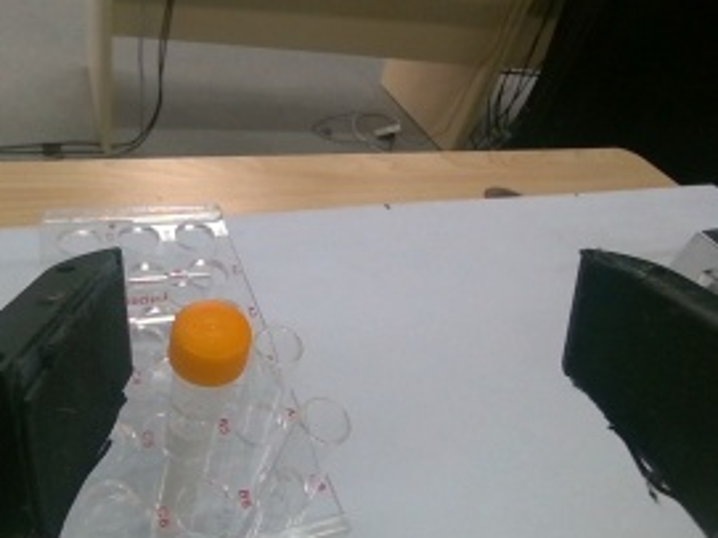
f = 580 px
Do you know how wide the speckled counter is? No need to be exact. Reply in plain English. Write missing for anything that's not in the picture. missing
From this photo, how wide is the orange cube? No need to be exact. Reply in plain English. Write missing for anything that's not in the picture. missing
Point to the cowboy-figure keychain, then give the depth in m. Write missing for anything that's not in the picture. missing
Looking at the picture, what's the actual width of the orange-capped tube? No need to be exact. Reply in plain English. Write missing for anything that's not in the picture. roughly 0.02 m
